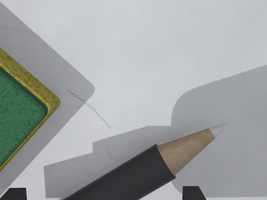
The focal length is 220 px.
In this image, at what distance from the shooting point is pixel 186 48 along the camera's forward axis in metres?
0.108

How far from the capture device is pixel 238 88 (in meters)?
0.113

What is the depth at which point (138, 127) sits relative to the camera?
0.115m

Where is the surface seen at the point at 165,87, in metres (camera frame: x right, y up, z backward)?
(0.016, 0.006, -0.111)

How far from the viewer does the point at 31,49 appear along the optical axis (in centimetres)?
10.6

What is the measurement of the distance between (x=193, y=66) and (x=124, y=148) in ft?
0.178

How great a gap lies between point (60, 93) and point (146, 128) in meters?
0.046

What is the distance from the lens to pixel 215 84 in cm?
11.2

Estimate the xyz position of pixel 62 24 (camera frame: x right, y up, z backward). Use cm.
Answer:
(-3.3, 3.5, -10.4)

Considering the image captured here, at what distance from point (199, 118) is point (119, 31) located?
0.192 feet

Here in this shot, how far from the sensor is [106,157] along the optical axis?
0.117m

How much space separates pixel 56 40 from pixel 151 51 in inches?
1.78

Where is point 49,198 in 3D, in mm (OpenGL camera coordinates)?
(-45, -53, -120)

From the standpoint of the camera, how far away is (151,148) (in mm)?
106

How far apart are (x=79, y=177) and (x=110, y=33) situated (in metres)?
0.076

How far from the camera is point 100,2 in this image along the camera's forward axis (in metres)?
0.103

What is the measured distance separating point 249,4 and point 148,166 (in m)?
0.089

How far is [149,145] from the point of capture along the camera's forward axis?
0.383 ft
